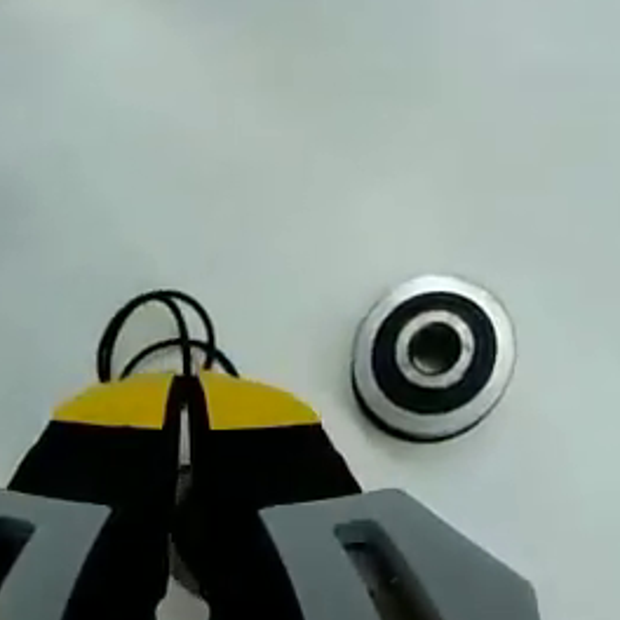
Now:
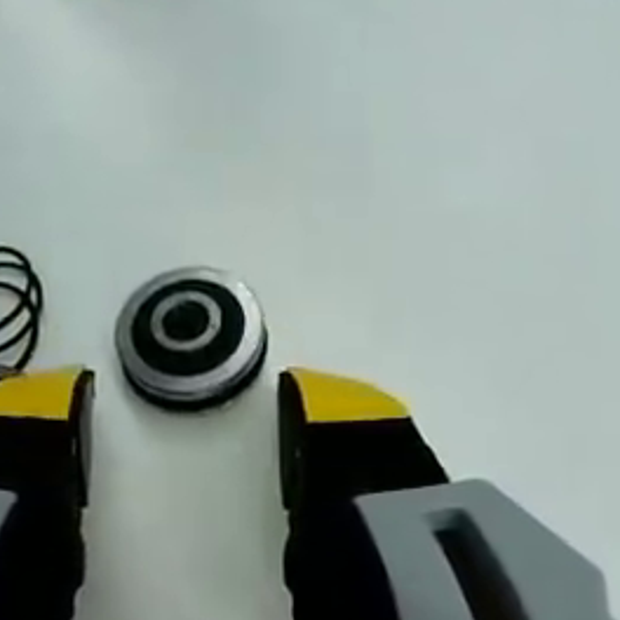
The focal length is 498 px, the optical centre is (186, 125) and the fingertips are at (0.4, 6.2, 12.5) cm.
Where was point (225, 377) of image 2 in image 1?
[488, 400]
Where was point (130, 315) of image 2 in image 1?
[365, 348]
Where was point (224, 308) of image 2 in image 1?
[473, 325]
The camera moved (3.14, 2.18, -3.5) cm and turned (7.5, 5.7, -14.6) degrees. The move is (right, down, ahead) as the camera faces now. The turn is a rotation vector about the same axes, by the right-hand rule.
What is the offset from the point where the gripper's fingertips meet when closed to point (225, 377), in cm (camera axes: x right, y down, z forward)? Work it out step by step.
Match in image 1: (488, 400)
Lens distortion: too large to triangulate
Depth by eye ≈ 11.7 cm
Right of the camera ≈ 1.0 cm
Down from the camera ≈ 6.5 cm
From the fingertips = (right, down, depth) - fingertips = (1.0, 6.5, 11.7) - (0.4, 6.2, 12.5) = (0.6, 0.3, -0.8) cm
Between the fingers? yes
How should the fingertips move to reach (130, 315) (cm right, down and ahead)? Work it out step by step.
Match in image 1: (365, 348)
Lens distortion: too large to triangulate
Depth by eye ≈ 13.6 cm
Right of the camera ≈ -1.6 cm
Down from the camera ≈ 5.5 cm
From the fingertips = (right, down, depth) - fingertips = (-1.6, 5.5, 13.6) - (0.4, 6.2, 12.5) = (-2.0, -0.7, 1.1) cm
Between the fingers? maybe
